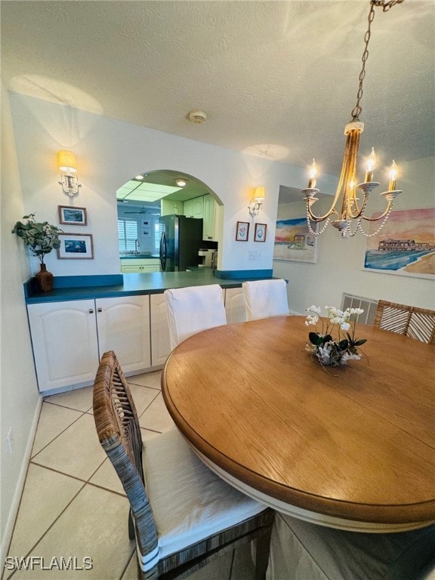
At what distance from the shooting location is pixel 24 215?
1.89 meters

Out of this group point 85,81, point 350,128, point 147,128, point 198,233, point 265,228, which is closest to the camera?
point 350,128

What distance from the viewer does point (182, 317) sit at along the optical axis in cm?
158

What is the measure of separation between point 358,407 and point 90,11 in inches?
84.2

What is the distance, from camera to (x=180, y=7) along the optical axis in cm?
106

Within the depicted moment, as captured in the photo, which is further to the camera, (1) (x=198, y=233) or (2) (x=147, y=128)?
(1) (x=198, y=233)

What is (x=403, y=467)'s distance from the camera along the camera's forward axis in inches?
24.5

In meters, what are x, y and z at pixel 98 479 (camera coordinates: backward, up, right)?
(-1.35, -1.13, -0.71)

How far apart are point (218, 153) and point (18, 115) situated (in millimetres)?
1800

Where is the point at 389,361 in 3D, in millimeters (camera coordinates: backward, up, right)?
(-1212, -382, 919)

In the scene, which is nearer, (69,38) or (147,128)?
(69,38)

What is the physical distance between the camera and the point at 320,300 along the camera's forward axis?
4051 mm

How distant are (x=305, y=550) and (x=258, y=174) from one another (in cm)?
320

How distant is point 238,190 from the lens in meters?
2.84

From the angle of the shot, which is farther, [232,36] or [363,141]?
[363,141]

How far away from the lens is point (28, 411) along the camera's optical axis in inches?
61.7

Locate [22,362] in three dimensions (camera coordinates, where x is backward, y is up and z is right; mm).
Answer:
(-1535, -489, -1323)

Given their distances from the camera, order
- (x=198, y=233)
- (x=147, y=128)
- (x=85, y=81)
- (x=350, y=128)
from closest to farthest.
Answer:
(x=350, y=128), (x=85, y=81), (x=147, y=128), (x=198, y=233)

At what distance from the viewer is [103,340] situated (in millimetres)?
2080

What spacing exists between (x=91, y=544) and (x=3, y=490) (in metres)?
0.49

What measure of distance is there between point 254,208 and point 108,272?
1932 millimetres

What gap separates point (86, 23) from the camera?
1.15 metres

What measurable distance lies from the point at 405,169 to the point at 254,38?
8.95 ft
